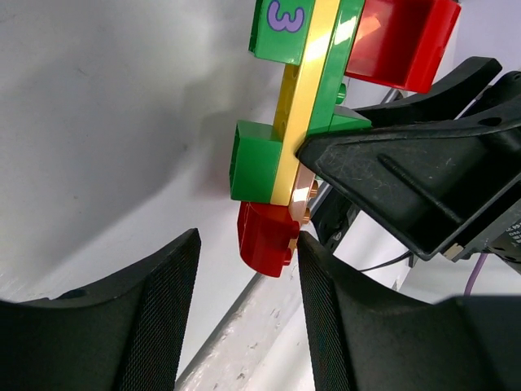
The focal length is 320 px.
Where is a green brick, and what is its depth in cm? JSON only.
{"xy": [257, 146], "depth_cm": 13.5}
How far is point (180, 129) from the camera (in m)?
0.168
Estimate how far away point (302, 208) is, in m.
0.151
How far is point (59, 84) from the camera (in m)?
0.120
